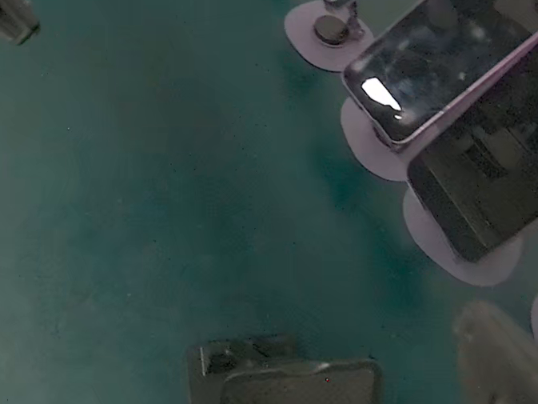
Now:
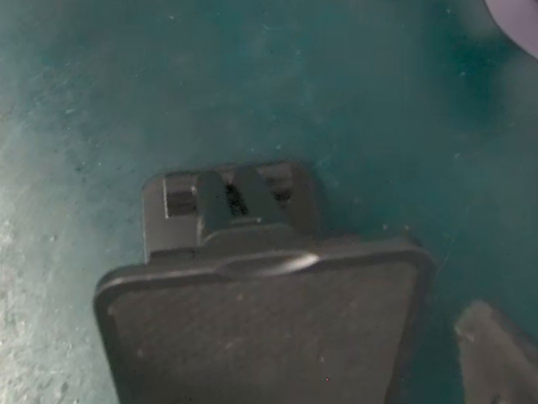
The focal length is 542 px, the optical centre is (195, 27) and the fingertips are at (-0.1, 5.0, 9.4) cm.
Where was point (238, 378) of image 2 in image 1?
out of view
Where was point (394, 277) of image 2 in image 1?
[365, 378]
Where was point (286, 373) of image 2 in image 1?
out of view
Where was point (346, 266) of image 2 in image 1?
[342, 369]
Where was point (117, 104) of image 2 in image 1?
[163, 290]
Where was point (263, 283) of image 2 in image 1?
[302, 379]
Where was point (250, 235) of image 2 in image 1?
[288, 363]
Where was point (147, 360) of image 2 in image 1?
out of view
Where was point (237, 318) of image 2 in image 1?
[287, 402]
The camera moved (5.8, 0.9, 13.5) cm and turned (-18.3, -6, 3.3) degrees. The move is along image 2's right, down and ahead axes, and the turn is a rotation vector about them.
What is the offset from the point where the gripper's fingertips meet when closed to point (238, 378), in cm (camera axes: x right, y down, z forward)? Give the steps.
Same point in image 1: out of view, so can't triangulate
Depth ≈ 12.2 cm
Right of the camera ≈ 1.0 cm
Down from the camera ≈ 7.4 cm
From the fingertips = (right, down, depth) - fingertips = (1.0, 7.4, 12.2) - (-0.1, 5.0, 9.4) = (1.1, 2.4, 2.8) cm
Is that point where the fingertips would close? no
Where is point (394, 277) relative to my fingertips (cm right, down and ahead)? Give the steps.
Same point in image 1: (365, 378)
Lens distortion: small, but non-square pixels can throw off triangulation
Depth ≈ 10.8 cm
Right of the camera ≈ 4.0 cm
Down from the camera ≈ 4.7 cm
From the fingertips = (right, down, depth) - fingertips = (4.0, 4.7, 10.8) - (-0.1, 5.0, 9.4) = (4.1, -0.3, 1.4) cm
Is that point where the fingertips would close? maybe
